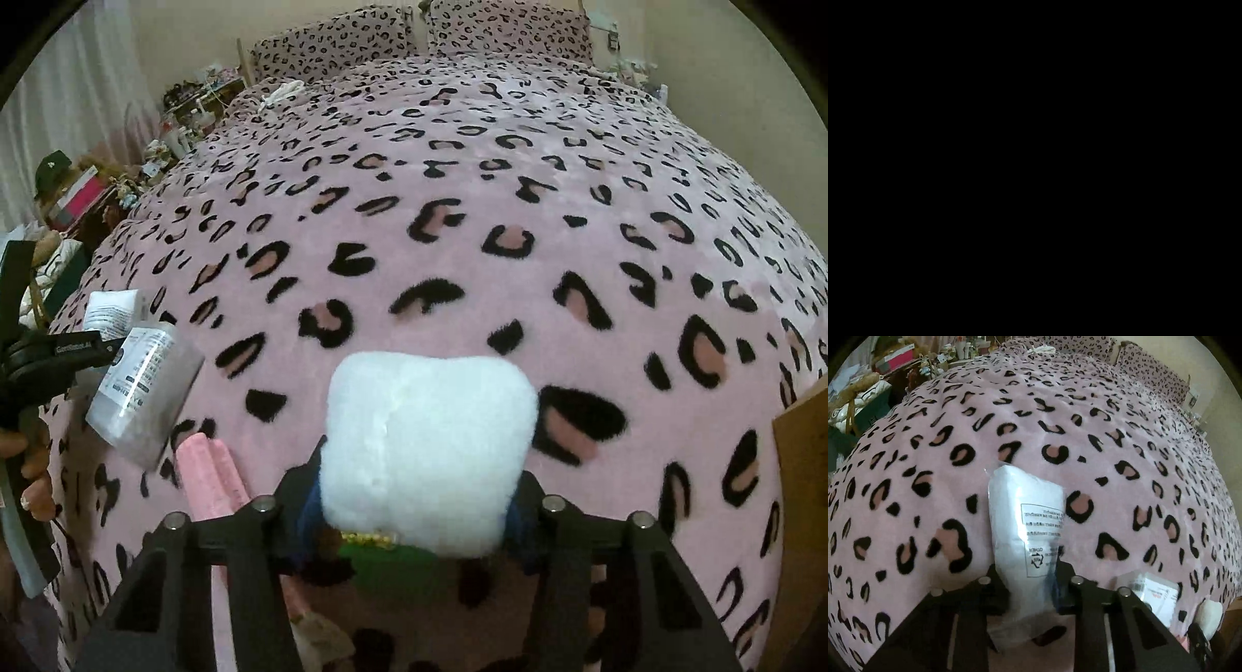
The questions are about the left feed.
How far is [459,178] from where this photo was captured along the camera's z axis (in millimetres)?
209

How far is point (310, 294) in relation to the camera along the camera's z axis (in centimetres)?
16.9

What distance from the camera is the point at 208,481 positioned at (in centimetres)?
9.5

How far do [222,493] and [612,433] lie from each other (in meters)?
0.147

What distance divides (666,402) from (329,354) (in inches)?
6.02

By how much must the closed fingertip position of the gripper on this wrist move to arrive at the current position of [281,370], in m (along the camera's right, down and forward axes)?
(-0.061, -0.029, 0.015)

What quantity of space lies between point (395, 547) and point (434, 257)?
139 mm

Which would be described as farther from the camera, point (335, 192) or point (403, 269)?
point (335, 192)

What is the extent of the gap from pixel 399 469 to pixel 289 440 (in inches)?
2.51

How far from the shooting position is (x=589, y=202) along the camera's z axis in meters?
0.173

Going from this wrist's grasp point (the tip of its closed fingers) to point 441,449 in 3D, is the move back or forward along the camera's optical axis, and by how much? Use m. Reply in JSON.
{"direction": "back", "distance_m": 0.048}

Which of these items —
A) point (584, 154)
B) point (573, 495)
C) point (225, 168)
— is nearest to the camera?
point (573, 495)

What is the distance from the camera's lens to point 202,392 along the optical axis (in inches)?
5.87

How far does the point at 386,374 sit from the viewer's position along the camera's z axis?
0.321ft

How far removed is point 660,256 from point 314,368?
20.4 centimetres

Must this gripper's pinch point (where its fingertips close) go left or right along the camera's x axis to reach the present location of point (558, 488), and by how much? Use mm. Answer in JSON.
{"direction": "right", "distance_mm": 52}

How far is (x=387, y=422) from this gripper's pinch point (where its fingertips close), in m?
0.046

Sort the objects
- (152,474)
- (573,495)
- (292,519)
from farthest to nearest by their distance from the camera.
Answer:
(152,474) → (573,495) → (292,519)

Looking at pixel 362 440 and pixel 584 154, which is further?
pixel 584 154

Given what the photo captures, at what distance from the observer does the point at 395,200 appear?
0.673 ft

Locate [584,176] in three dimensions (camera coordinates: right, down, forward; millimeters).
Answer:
(142, -144, 195)

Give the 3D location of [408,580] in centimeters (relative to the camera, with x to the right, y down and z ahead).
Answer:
(0.0, 7.7, 8.8)

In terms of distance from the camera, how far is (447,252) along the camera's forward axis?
6.58 inches

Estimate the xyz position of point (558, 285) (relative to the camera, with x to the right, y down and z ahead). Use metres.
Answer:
(0.074, -0.034, 0.140)

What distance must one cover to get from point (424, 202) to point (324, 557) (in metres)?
0.210

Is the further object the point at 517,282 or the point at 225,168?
the point at 225,168

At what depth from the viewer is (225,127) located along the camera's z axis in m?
0.713
